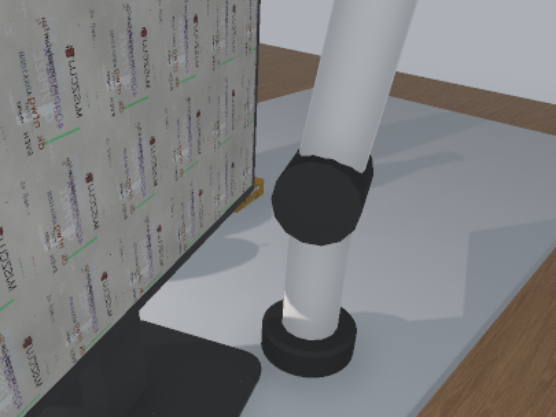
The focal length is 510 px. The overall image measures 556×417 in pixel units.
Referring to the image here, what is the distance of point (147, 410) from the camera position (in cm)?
43.6

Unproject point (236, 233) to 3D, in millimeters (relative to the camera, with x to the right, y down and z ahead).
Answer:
(-61, 38, 743)

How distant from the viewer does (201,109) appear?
0.44m

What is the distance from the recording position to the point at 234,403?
0.45m

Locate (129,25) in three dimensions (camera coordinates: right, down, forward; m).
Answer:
(-0.092, -0.113, 0.326)

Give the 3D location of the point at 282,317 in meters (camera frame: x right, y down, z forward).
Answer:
(0.004, 0.114, 0.524)

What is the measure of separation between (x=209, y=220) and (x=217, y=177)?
0.04 metres

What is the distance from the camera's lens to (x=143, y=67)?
348mm

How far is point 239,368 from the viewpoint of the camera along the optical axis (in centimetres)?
48.9

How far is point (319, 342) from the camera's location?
1.619 ft

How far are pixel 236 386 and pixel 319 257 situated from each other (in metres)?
0.15

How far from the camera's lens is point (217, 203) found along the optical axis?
513mm

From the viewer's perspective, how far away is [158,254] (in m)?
0.41

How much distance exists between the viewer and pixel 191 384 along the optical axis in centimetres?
46.6
